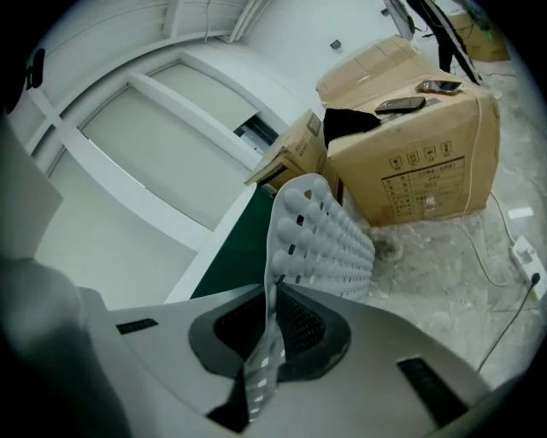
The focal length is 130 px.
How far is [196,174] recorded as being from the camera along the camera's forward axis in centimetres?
106.2

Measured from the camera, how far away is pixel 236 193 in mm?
1258

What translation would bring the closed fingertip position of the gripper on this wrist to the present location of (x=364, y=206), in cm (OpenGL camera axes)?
(38.0, 10.6, -36.9)

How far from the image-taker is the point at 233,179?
1262 mm

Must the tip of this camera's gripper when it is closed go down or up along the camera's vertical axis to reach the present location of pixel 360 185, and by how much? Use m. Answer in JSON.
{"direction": "up", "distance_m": 0.173}

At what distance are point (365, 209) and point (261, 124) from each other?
1.906 metres

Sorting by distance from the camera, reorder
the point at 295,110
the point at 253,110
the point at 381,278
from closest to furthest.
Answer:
the point at 381,278 → the point at 253,110 → the point at 295,110

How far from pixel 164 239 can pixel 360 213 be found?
1501mm

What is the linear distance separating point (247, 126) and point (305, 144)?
5.325ft

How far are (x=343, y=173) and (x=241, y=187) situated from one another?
108.5 cm

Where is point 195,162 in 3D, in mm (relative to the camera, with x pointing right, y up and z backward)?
(-756, 537, -1065)

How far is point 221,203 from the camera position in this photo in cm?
116.8

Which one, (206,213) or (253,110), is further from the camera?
(253,110)

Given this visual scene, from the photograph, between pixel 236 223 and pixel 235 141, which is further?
pixel 235 141

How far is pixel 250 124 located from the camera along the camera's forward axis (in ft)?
5.615

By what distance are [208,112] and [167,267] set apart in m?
1.652

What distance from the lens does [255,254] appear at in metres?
0.544

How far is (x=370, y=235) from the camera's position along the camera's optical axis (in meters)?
0.486

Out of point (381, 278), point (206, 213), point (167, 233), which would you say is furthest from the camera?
point (206, 213)

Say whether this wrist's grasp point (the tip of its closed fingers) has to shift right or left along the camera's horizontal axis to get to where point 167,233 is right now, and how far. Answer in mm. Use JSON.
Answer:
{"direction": "left", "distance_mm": 813}

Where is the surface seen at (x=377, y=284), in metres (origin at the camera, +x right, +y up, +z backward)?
(0.424, -0.269, -0.419)

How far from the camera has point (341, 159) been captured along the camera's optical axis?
1.173ft

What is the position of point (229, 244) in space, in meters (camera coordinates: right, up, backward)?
(-0.171, -0.094, -0.469)

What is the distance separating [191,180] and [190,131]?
22.46 inches

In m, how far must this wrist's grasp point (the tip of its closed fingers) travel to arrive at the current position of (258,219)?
0.495

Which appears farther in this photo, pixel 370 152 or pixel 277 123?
pixel 277 123

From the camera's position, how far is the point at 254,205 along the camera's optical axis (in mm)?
590
